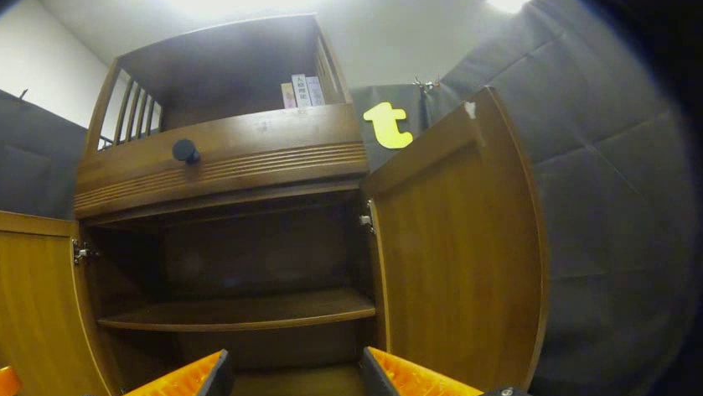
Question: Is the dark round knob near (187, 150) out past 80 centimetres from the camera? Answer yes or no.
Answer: No

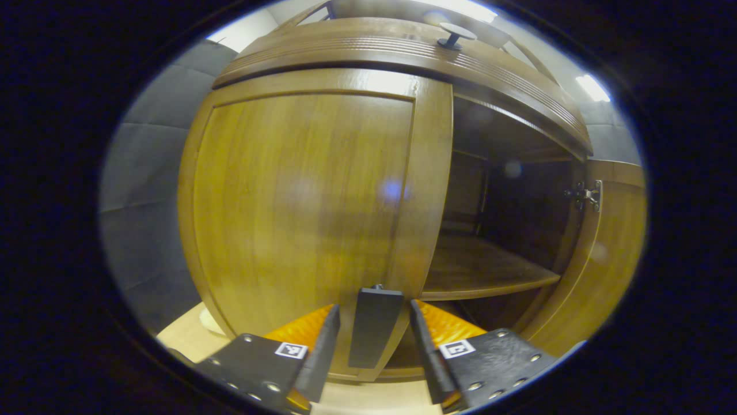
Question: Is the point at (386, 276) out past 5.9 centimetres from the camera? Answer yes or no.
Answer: Yes

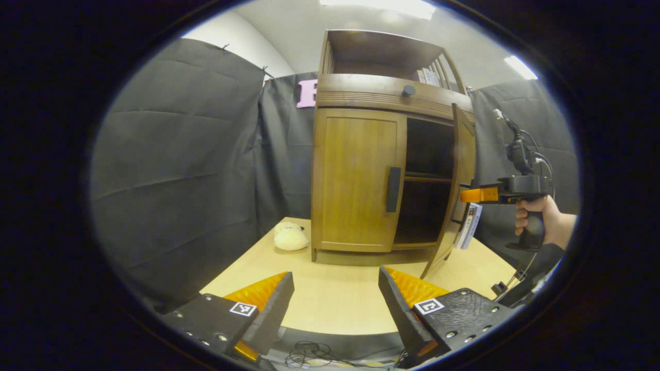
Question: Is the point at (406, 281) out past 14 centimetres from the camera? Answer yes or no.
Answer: No

